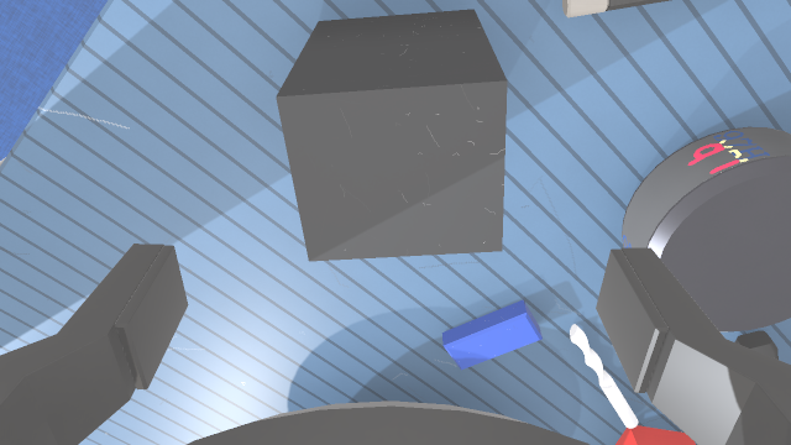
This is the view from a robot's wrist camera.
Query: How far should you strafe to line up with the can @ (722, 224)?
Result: 0.124 m right or so.
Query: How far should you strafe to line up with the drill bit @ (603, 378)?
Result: 0.111 m right or so.
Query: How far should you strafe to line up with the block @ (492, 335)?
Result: 0.048 m right or so.
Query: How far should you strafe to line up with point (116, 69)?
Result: 0.108 m left or so.
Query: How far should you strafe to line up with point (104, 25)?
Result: 0.109 m left or so.
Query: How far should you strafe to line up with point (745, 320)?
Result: 0.149 m right or so.
